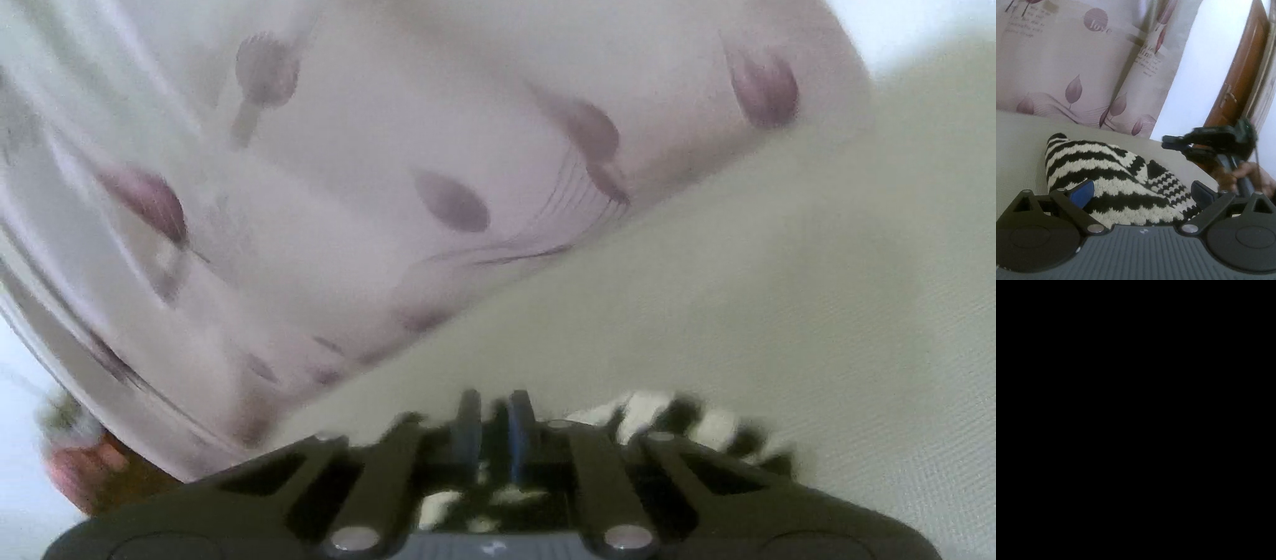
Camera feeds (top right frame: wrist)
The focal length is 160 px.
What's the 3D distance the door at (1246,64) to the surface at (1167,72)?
84.3 cm

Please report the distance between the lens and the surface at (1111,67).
47.8 cm

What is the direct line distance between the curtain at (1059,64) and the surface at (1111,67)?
16.9 cm

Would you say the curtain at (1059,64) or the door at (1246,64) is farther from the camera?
the door

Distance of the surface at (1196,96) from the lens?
77.8 cm

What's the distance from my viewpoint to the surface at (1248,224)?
5.1 cm

